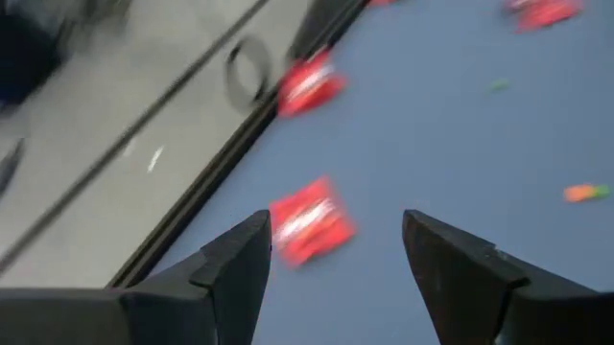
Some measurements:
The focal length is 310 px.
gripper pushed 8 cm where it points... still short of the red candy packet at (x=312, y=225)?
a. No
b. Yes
b. Yes
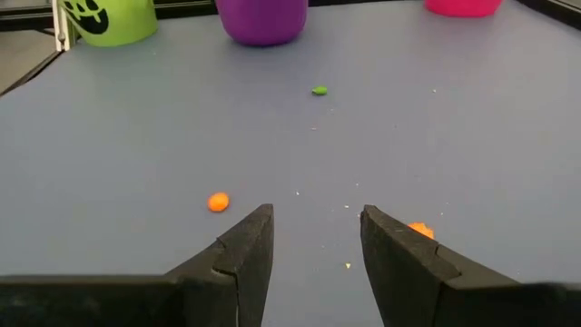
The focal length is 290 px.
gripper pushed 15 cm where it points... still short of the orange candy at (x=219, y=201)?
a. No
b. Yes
a. No
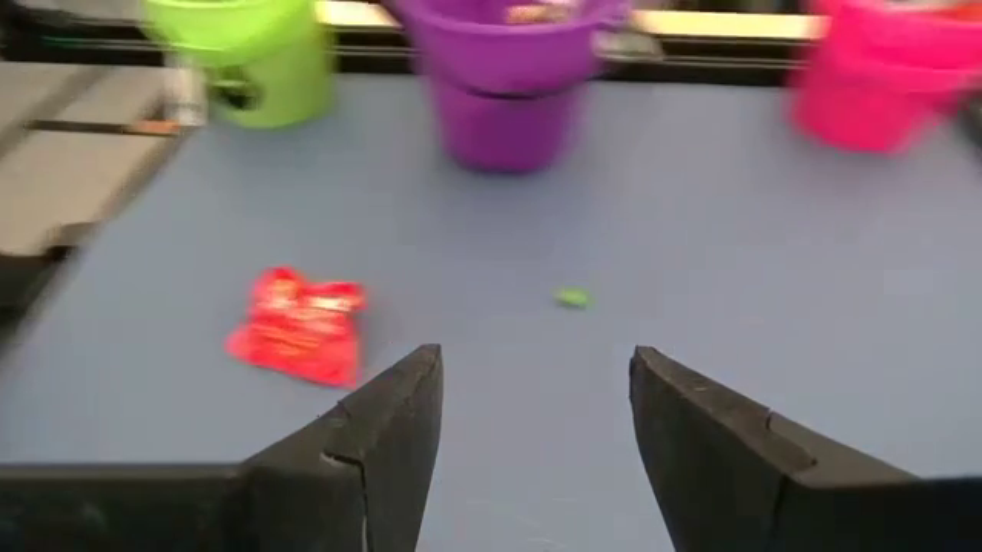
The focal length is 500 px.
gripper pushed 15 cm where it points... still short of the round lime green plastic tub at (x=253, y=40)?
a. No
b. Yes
b. Yes
